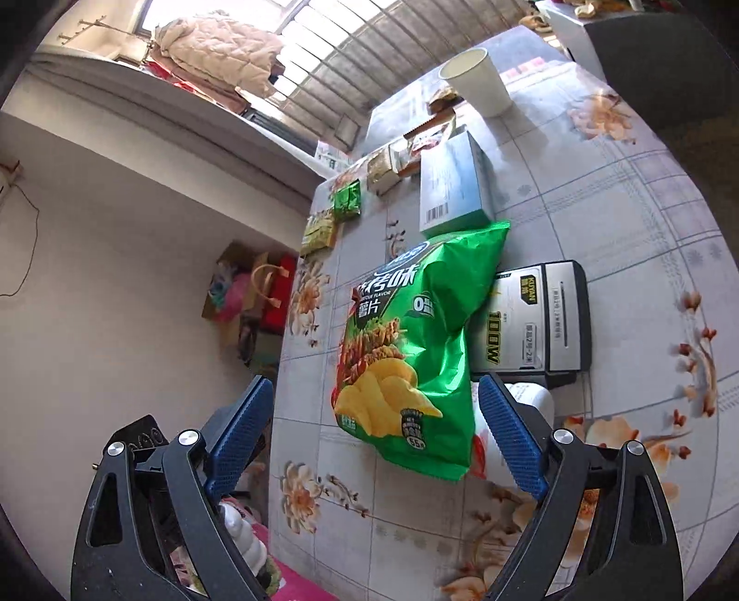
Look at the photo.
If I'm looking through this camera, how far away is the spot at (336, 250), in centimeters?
~37.4 centimetres
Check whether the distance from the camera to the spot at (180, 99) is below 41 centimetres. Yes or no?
No
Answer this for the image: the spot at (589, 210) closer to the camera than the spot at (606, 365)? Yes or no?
No
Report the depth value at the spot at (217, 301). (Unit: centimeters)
~127.1 centimetres
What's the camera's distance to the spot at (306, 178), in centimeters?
~120.6 centimetres
